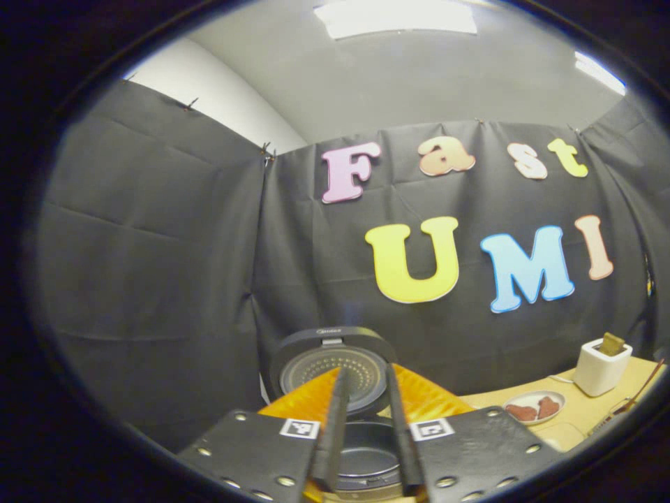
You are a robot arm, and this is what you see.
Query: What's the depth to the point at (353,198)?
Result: 96.8cm.
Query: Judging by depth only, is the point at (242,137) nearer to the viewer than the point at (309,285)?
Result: Nope.
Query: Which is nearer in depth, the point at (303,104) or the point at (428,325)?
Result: The point at (428,325).
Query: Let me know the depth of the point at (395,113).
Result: 228.7cm.
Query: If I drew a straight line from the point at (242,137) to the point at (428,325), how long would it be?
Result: 149.1cm.
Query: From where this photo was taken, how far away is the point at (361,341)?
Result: 34.9cm.
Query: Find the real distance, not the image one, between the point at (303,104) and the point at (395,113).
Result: 121.5cm.
